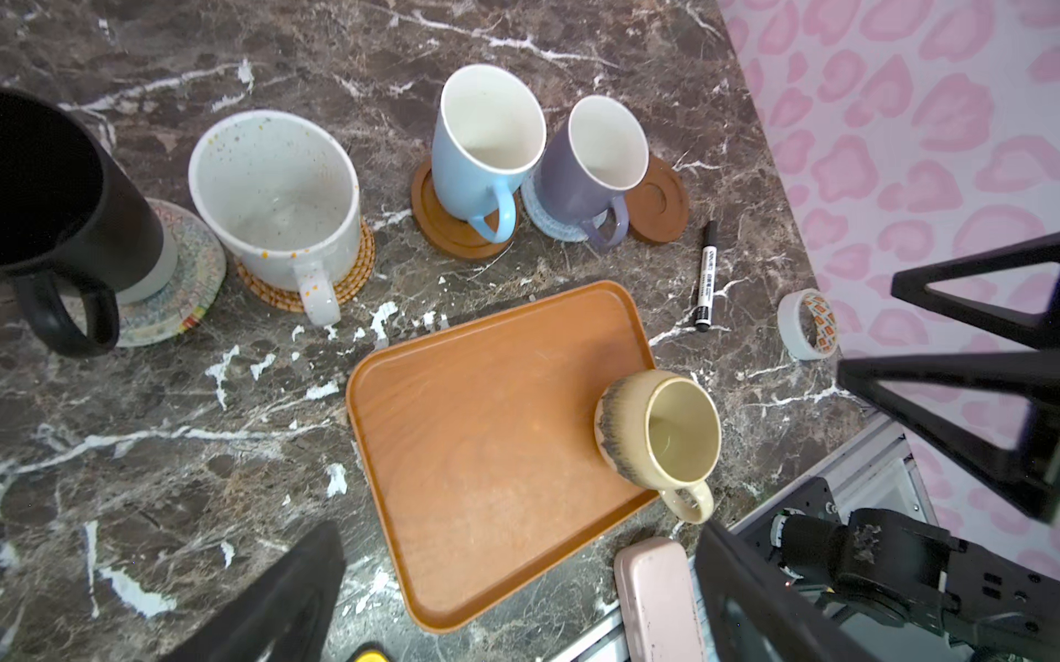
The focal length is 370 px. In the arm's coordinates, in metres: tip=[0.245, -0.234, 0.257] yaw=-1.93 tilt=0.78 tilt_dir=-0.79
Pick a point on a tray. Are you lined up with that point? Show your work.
Tray: at (498, 490)
Spot straight below the gripper: (410, 456)
Error right in the image ≈ 0.080 m
Error up in the image ≈ -0.031 m
Image right, in the arm's axes = (cos(yaw), sin(yaw)) = (cos(-1.93), sin(-1.93)) = (-0.352, -0.936)
Image up, in the arm's axes = (-sin(yaw), cos(yaw)) = (0.936, -0.352)
Move = error right × image right + error up × image up = 0.080 × (-0.352, -0.936) + (-0.031) × (0.936, -0.352) = (-0.057, -0.064) m
Target = tip + move = (0.245, -0.234) + (-0.057, -0.064) = (0.188, -0.298) m
Length of the move = √((-0.057)² + (-0.064)²) = 0.086 m
Lined up (within 0.02 m)? 0.086 ≥ 0.02, so no
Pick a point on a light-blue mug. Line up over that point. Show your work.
Light-blue mug: at (487, 148)
Spot straight below the gripper: (410, 456)
Error right in the image ≈ 0.052 m
Error up in the image ≈ 0.264 m
Image right, in the arm's axes = (cos(yaw), sin(yaw)) = (cos(-1.93), sin(-1.93)) = (-0.352, -0.936)
Image up, in the arm's axes = (-sin(yaw), cos(yaw)) = (0.936, -0.352)
Move = error right × image right + error up × image up = 0.052 × (-0.352, -0.936) + 0.264 × (0.936, -0.352) = (0.229, -0.142) m
Target = tip + move = (0.245, -0.234) + (0.229, -0.142) = (0.474, -0.376) m
Length of the move = √(0.229² + (-0.142)²) = 0.269 m
Lined up already (within 0.02 m)? 0.269 ≥ 0.02, so no
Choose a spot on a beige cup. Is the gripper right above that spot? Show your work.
Beige cup: at (664, 444)
Spot straight below the gripper: (410, 456)
Error right in the image ≈ 0.233 m
Error up in the image ≈ 0.005 m
Image right, in the arm's axes = (cos(yaw), sin(yaw)) = (cos(-1.93), sin(-1.93)) = (-0.352, -0.936)
Image up, in the arm's axes = (-sin(yaw), cos(yaw)) = (0.936, -0.352)
Move = error right × image right + error up × image up = 0.233 × (-0.352, -0.936) + 0.005 × (0.936, -0.352) = (-0.077, -0.220) m
Target = tip + move = (0.245, -0.234) + (-0.077, -0.220) = (0.168, -0.454) m
Length of the move = √((-0.077)² + (-0.220)²) = 0.233 m
Lined up (within 0.02 m)? 0.233 ≥ 0.02, so no
